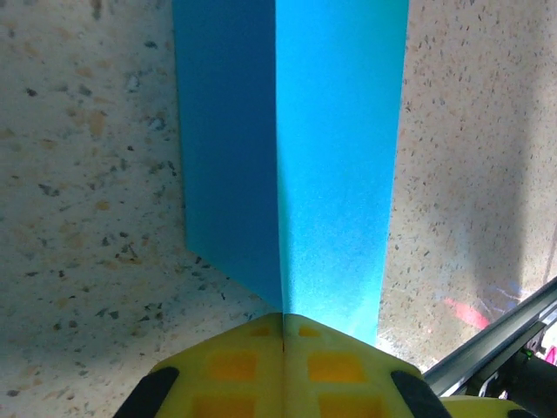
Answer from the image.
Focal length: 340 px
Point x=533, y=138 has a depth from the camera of 0.258 meters.
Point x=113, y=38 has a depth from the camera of 0.077 meters.
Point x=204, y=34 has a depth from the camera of 0.079 meters.
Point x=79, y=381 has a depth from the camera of 0.091 meters.
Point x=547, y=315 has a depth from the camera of 0.452 meters.
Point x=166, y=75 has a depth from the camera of 0.086 meters.
